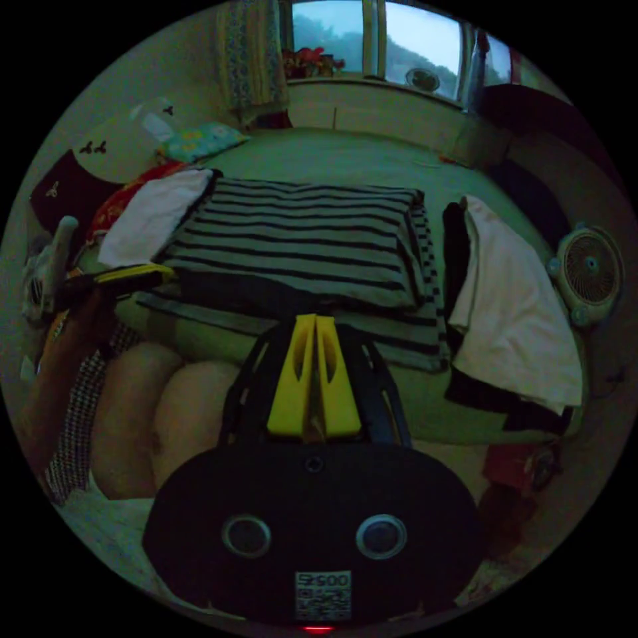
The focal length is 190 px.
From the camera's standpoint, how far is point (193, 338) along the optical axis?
11.11 inches

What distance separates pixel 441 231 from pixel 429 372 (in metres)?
0.324

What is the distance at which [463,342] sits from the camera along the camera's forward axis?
0.211 metres

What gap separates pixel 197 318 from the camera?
286 mm

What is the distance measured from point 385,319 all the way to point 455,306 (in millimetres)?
110

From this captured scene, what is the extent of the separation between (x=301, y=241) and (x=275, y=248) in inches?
2.00

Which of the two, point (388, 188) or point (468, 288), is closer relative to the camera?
point (468, 288)

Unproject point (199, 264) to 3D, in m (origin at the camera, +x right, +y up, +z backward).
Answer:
(-0.251, 0.123, -0.326)

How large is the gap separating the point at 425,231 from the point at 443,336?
0.239 metres

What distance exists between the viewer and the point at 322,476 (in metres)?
0.042

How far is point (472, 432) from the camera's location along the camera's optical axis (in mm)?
225

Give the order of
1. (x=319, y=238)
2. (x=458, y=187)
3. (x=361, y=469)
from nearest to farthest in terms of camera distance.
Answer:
(x=361, y=469), (x=319, y=238), (x=458, y=187)

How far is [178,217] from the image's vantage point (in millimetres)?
371

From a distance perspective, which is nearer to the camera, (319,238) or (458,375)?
(458,375)

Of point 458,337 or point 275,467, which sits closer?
point 275,467

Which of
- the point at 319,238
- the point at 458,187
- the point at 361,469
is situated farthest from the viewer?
the point at 458,187

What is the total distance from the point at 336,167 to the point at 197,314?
24.32 inches

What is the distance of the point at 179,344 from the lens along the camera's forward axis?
0.929 feet

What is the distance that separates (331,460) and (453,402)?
0.915 ft

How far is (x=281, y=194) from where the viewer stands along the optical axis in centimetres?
40.4

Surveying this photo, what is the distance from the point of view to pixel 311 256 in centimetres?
30.8

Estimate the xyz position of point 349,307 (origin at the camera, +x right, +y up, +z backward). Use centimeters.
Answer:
(4.1, 2.4, -26.0)

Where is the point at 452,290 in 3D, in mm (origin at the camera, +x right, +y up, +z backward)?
(218, 55, -257)
